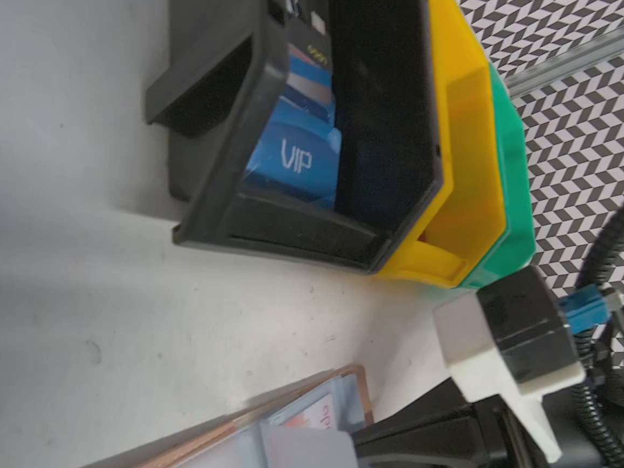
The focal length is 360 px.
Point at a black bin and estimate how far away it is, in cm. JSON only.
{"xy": [210, 99], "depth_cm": 13.1}
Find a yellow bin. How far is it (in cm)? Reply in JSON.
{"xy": [459, 227], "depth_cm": 31.9}
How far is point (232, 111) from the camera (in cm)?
11.2
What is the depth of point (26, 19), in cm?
12.4
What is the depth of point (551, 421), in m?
0.189
